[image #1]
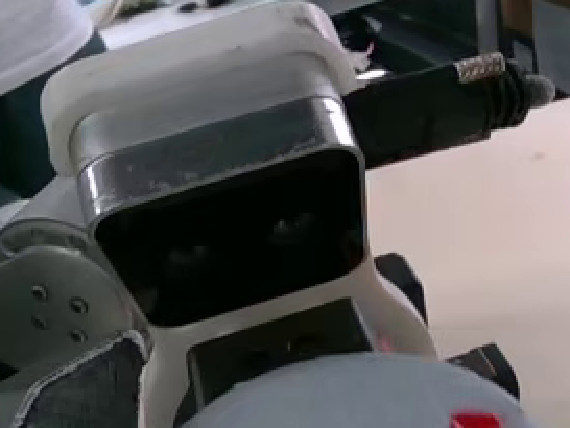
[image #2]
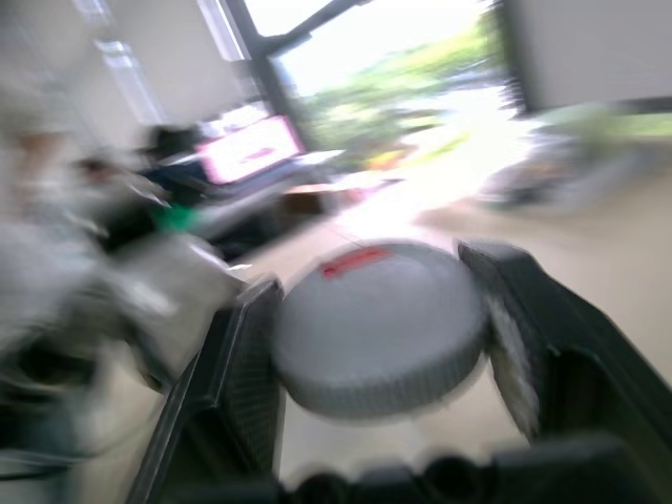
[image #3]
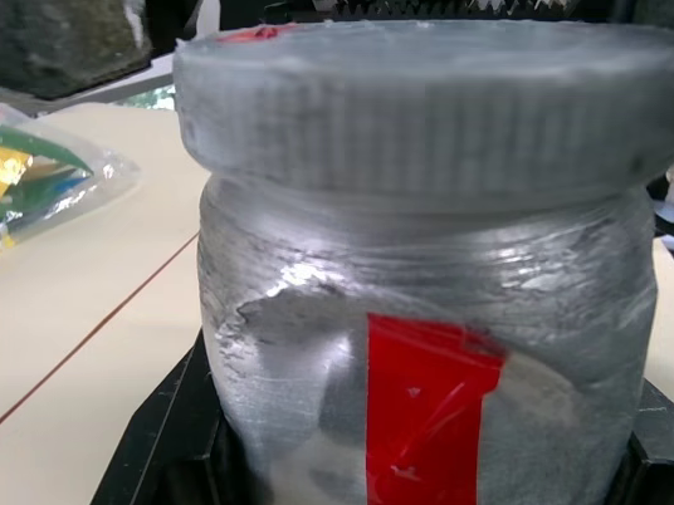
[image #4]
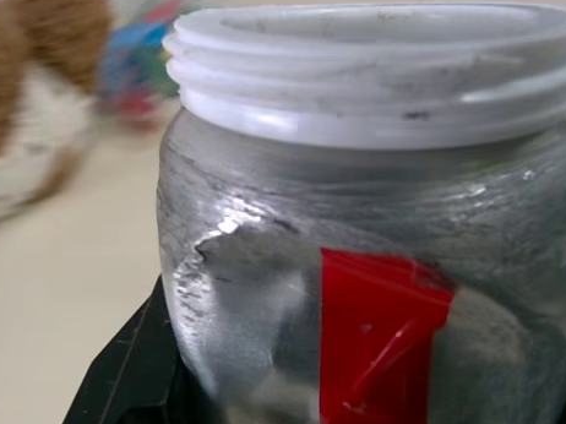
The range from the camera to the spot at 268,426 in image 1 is 9.4 centimetres.
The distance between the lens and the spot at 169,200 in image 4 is 6.1 centimetres.
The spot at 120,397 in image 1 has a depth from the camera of 9.0 centimetres.
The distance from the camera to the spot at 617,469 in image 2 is 4.8 centimetres.
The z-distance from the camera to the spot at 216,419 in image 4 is 6.2 centimetres.
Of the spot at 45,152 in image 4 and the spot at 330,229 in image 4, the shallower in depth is the spot at 330,229 in image 4.
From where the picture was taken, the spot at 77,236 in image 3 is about 39.9 centimetres away.
